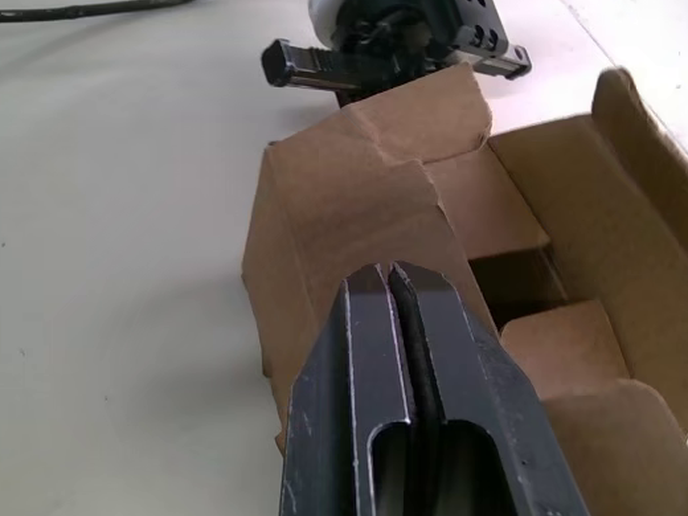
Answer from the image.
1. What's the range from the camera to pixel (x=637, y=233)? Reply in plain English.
Pixel (x=637, y=233) has a depth from the camera of 10.4 cm.
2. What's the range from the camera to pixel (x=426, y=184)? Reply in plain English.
Pixel (x=426, y=184) has a depth from the camera of 11.5 cm.
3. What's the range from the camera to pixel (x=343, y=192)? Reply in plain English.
Pixel (x=343, y=192) has a depth from the camera of 12.2 cm.
